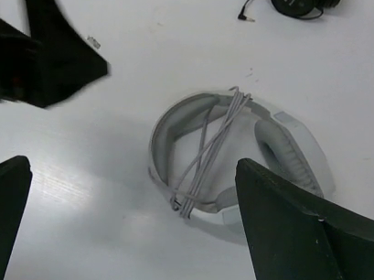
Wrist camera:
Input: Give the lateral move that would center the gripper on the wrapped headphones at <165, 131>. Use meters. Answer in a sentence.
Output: The left/right displacement of the wrapped headphones at <165, 131> relative to the tool tip is 0.031 m to the right.
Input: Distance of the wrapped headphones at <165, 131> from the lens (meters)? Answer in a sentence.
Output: In camera coordinates, the wrapped headphones at <165, 131> have a depth of 0.488 m.
